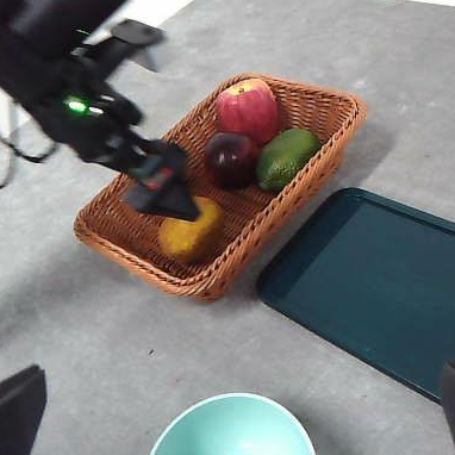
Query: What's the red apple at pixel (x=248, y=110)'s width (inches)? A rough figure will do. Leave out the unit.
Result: 3
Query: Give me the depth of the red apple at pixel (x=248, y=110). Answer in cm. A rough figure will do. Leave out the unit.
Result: 58
